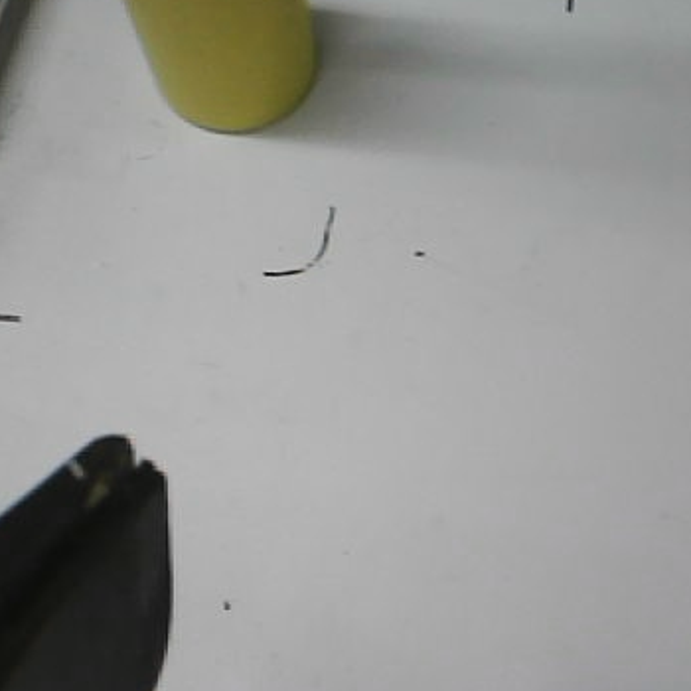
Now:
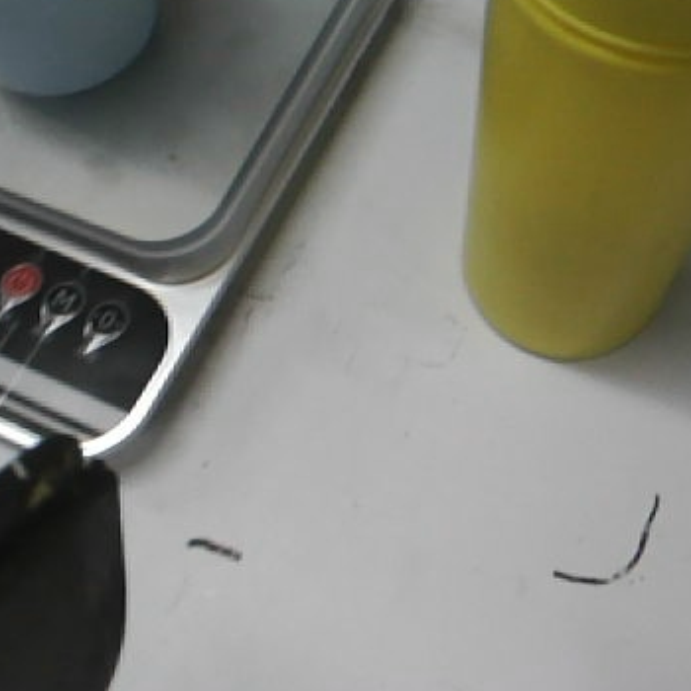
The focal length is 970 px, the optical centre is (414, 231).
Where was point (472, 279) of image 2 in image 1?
[160, 84]
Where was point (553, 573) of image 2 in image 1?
[263, 274]
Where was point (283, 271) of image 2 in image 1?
[7, 117]
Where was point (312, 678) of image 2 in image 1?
[92, 387]
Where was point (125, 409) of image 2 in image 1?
out of view
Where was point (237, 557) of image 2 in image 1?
[17, 319]
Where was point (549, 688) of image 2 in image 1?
[272, 347]
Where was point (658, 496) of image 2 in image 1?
[333, 207]
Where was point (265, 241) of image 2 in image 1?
out of view
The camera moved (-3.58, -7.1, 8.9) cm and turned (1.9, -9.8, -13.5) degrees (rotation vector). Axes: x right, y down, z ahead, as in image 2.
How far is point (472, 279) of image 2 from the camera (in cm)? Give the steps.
Same point in image 1: (160, 84)
Lens distortion: small
Corrected for the turn = (160, 84) rotated by (-1.9, 9.8, 13.5) degrees = (367, 86)
Disparity in y = 86 - 279 = -193 px
Pixels from centre = 86 - 231 = -145 px
Depth = (focal length · move down - pixels from centre · move ahead) / disparity = (970 · (-7.1) - (-145) · 8.9) / (-193) = (-6887 - (-1290.5)) / (-193) = -5596.5 / (-193) = 29.0 cm
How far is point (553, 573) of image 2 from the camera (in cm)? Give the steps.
Same point in image 1: (263, 274)
Lens distortion: small
Corrected for the turn = (263, 274) rotated by (-1.9, 9.8, 13.5) degrees = (419, 289)
Disparity in y = 289 - 573 = -284 px
Pixels from centre = 289 - 231 = 58 px
Depth = (focal length · move down - pixels from centre · move ahead) / disparity = (970 · (-7.1) - 58 · 8.9) / (-284) = (-6887 - 516.2) / (-284) = -7403.2 / (-284) = 26.1 cm
